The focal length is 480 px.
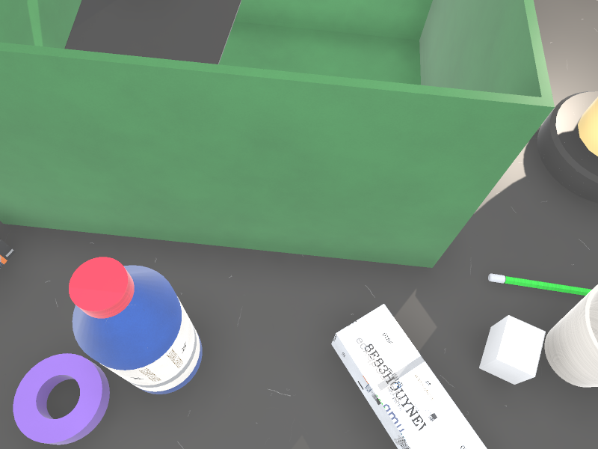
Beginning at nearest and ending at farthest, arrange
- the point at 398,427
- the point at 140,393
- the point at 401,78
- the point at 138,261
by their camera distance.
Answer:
the point at 398,427 < the point at 140,393 < the point at 138,261 < the point at 401,78

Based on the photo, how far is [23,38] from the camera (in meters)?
0.44

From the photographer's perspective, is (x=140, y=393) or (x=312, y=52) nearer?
(x=140, y=393)

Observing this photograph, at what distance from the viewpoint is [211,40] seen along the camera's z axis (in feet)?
1.39

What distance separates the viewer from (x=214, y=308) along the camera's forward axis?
16.59 inches

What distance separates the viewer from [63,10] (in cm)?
50.4

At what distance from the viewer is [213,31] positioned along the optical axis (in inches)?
16.69

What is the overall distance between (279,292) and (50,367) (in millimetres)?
191

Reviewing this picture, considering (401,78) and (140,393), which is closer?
(140,393)

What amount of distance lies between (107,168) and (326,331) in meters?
0.22

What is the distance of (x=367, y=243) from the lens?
414mm

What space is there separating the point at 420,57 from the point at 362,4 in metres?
0.09

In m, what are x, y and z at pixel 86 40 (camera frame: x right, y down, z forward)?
(-0.178, -0.153, 0.403)

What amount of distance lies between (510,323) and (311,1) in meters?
0.40

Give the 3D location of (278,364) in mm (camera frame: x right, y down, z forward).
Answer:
(-17, 117, 402)

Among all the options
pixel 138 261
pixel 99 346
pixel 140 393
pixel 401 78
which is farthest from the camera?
pixel 401 78

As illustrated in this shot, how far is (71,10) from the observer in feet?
1.70

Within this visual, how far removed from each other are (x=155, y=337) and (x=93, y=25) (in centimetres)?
27.5

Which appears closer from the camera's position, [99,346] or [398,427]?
[99,346]

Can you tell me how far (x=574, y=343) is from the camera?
0.36 meters

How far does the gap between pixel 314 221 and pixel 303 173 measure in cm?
6.7

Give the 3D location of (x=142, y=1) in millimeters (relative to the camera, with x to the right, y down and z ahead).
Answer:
(-133, -189, 409)

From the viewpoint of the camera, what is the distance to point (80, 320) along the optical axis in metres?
0.28
